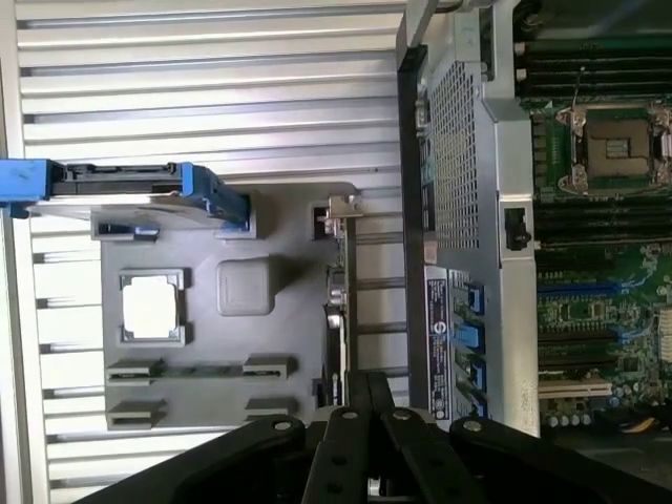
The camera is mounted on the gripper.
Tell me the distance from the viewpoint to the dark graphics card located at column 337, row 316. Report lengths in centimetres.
approx. 28.5 cm
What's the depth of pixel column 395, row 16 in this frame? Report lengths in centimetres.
approx. 35.1 cm
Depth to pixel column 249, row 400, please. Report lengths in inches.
approx. 13.5 in
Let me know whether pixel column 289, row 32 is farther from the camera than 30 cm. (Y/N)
Y
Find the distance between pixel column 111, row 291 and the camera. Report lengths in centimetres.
approx. 34.8 cm
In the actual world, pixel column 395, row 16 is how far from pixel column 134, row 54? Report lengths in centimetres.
approx. 22.7 cm
